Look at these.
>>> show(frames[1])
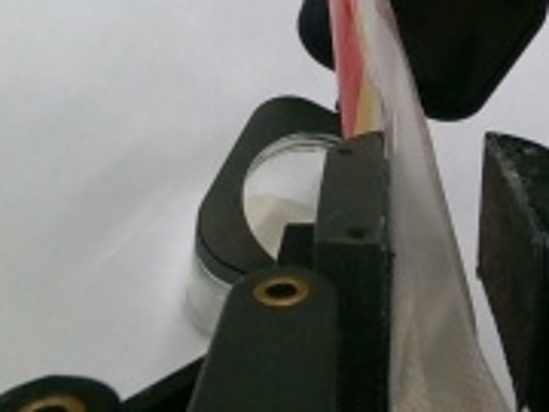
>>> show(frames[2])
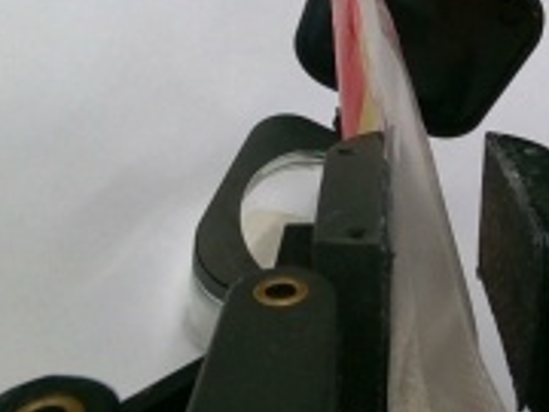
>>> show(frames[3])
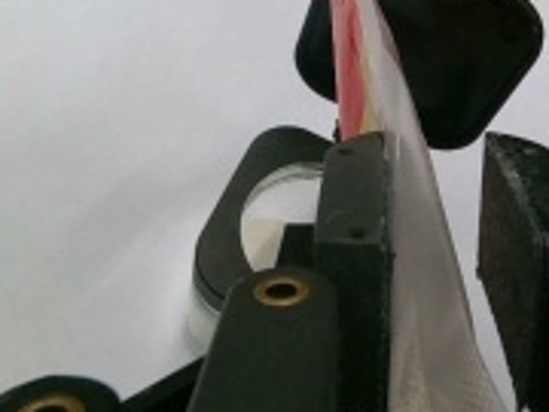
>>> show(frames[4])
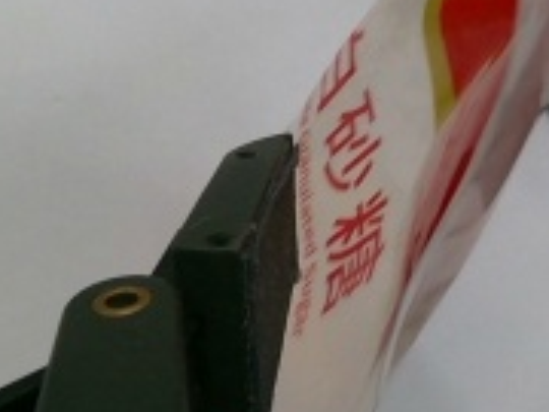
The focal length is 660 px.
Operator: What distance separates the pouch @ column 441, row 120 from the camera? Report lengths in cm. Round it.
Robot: 13 cm
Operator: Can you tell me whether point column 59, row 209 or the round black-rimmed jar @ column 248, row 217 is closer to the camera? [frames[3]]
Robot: The round black-rimmed jar @ column 248, row 217
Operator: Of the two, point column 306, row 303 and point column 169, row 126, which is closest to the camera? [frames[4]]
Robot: Point column 306, row 303
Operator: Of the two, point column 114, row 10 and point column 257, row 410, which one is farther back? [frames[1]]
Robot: Point column 114, row 10
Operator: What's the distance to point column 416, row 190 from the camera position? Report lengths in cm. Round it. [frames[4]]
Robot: 13 cm
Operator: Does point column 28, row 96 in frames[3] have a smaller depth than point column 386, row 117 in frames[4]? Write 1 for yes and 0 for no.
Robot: 0
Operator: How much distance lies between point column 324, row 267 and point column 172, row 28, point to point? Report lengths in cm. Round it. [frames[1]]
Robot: 29 cm
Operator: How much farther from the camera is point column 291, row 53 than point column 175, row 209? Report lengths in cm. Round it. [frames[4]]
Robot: 5 cm
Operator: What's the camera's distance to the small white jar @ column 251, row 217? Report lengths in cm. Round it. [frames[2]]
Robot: 23 cm
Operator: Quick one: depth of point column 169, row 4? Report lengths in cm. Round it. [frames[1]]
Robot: 36 cm
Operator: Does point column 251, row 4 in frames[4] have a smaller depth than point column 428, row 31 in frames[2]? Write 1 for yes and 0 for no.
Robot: 0
